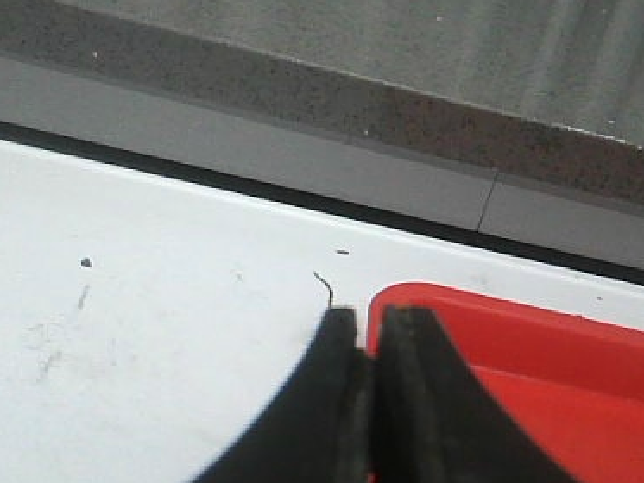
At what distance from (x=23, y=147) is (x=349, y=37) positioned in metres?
0.221

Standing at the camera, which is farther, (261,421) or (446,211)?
(446,211)

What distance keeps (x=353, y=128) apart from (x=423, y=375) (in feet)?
1.422

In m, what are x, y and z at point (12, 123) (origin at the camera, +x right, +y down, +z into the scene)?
(-0.195, -0.075, 0.549)

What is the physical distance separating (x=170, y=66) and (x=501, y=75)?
0.741 feet

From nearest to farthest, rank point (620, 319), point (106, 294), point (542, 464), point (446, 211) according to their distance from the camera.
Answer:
1. point (542, 464)
2. point (106, 294)
3. point (620, 319)
4. point (446, 211)

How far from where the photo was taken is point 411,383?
3.80 inches

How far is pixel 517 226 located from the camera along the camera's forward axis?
559mm

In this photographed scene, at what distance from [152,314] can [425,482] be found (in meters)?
0.358

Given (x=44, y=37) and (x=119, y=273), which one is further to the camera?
(x=44, y=37)

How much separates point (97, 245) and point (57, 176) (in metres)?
0.076

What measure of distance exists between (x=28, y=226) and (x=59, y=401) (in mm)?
134

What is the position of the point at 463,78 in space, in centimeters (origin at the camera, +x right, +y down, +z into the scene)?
(9.3, -10.8, 54.9)

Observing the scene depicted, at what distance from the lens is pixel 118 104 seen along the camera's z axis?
53.5cm

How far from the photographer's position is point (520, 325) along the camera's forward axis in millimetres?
429

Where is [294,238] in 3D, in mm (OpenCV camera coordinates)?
(-17, -2, 514)

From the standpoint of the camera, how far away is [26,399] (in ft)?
1.188

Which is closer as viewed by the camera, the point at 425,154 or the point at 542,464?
the point at 542,464

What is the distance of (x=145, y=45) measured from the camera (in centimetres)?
50.8

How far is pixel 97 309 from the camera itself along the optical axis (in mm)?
419

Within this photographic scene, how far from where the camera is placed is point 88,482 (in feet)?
1.093

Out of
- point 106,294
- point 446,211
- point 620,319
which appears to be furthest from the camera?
point 446,211

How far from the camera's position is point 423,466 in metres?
0.081
